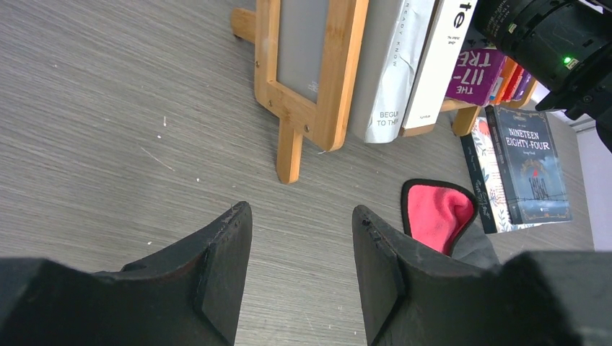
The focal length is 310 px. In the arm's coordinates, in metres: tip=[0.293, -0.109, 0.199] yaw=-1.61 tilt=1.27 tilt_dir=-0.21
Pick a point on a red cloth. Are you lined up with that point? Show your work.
Red cloth: pixel (440, 209)
Going straight down, the gripper lands at: (210, 250)
Gap right in the image ≈ 0.316 m
Gap up in the image ≈ 0.074 m
Image right, in the arm's axes = (cos(yaw), sin(yaw)) = (cos(-1.61), sin(-1.61)) = (-0.039, -0.999)
Image up, in the arm's axes = (-sin(yaw), cos(yaw)) = (0.999, -0.039)
Move = gap right × image right + gap up × image up = 0.316 × (-0.039, -0.999) + 0.074 × (0.999, -0.039) = (0.062, -0.319) m
Goal = tip + move = (0.293, -0.109) + (0.062, -0.319) = (0.355, -0.428) m
Distance to move = √(0.062² + (-0.319)²) = 0.325 m
Lined up (within 0.02 m)? 0.325 ≥ 0.02, so no
